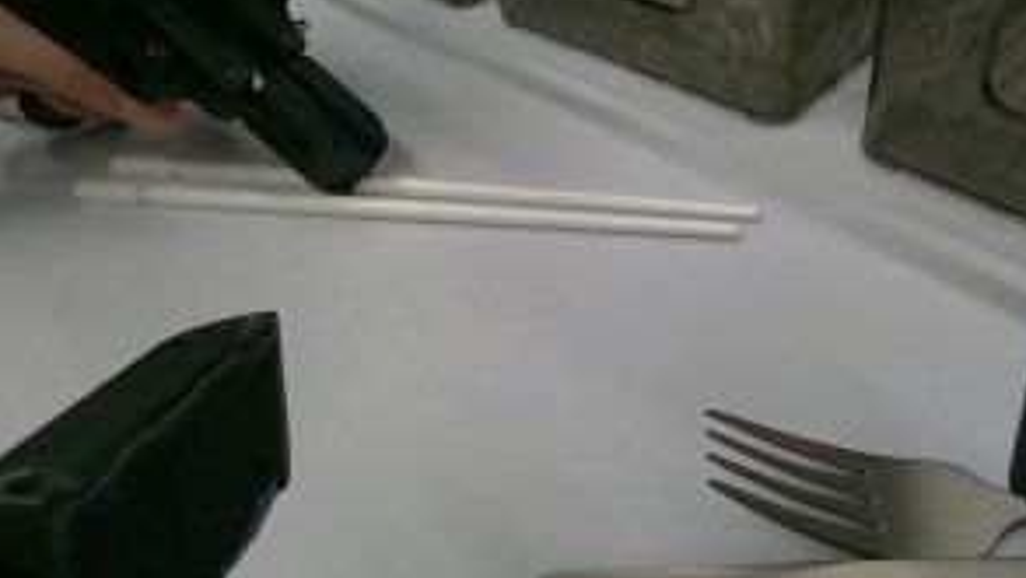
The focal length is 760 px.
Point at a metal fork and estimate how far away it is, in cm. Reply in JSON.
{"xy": [894, 506], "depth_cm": 15.6}
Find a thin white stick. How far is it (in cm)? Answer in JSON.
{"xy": [113, 190], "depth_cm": 28.8}
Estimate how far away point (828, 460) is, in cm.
16.7
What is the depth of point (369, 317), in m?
0.224
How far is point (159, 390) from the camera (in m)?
0.069
